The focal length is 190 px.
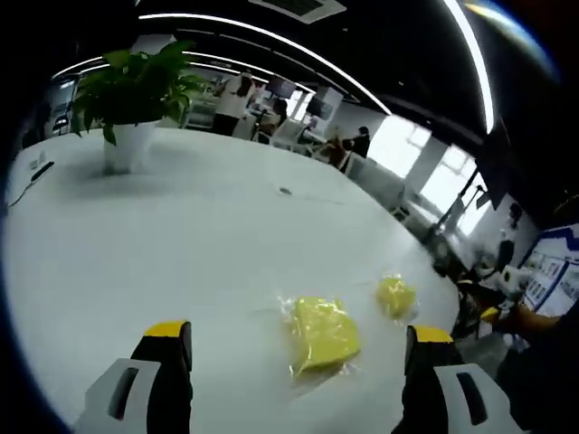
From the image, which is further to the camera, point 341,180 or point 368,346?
point 341,180

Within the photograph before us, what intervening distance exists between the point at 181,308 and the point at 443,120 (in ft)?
16.44

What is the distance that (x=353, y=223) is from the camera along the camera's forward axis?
0.60 m

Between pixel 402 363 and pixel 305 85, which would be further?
pixel 305 85

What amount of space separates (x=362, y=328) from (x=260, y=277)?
7.24 inches

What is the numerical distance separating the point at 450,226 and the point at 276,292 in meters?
1.08

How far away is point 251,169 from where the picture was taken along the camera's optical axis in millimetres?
595

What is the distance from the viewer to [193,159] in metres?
0.48

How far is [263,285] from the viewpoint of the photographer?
0.27m

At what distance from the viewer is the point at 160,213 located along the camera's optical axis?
27.0 centimetres

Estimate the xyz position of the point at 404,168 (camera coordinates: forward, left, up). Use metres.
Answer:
(4.448, -2.890, 1.847)

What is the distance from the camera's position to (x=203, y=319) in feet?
0.60

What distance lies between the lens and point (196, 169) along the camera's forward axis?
0.44m

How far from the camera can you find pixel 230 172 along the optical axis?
0.51m

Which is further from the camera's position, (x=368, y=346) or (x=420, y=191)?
(x=420, y=191)

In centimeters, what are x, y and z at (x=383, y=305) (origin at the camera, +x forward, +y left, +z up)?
(34.0, -16.7, -13.8)

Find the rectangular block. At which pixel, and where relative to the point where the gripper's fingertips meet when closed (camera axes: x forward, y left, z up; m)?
[323,333], offset (0.070, -0.030, -0.059)

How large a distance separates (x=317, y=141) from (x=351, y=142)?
795 mm
